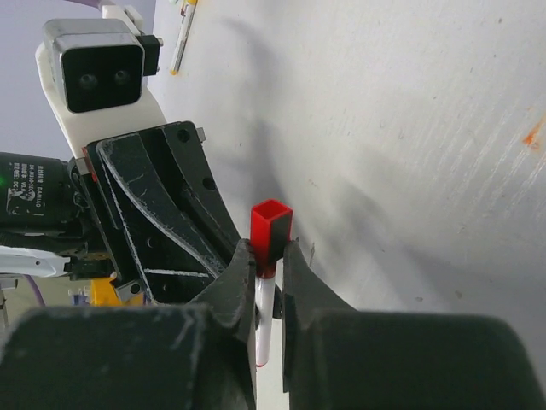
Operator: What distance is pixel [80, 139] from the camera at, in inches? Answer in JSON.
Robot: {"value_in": 7.3}
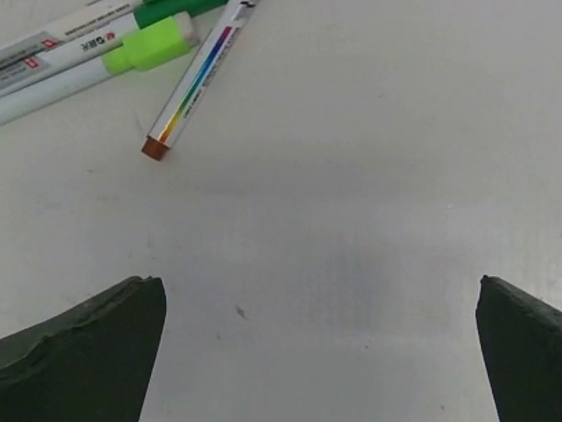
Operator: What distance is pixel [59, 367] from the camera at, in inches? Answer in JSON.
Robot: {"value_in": 3.7}
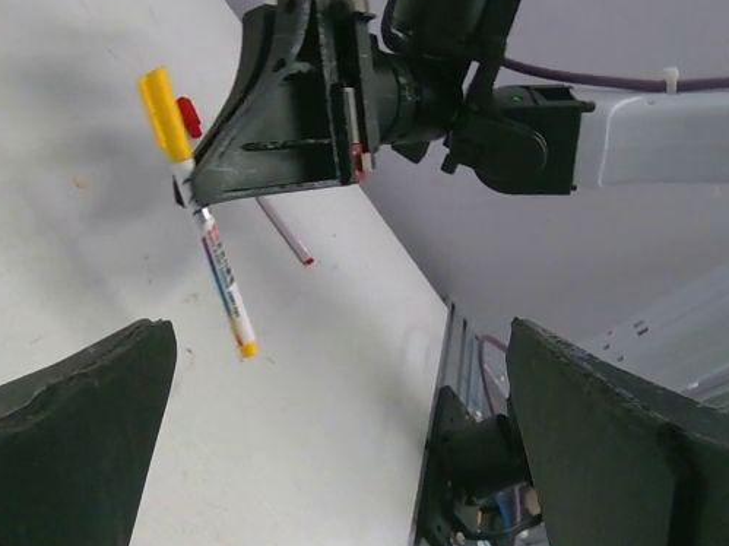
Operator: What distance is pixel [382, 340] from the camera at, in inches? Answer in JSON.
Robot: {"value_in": 21.7}
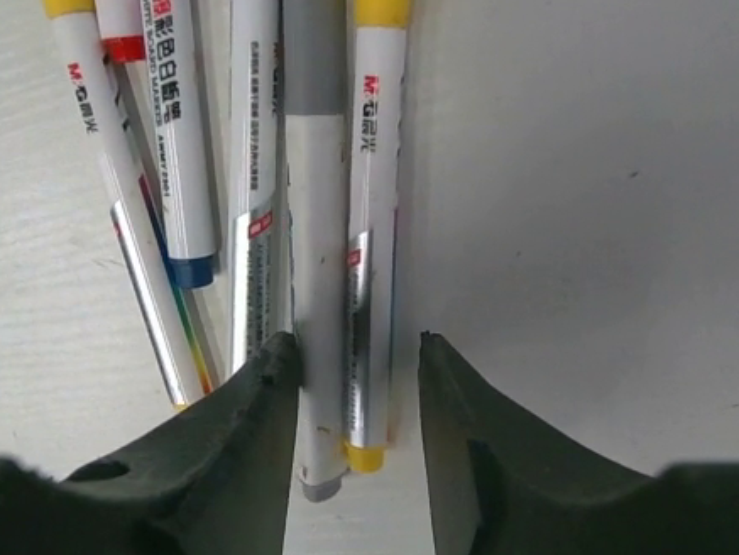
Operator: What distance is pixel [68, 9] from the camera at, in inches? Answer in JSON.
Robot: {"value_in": 5.4}
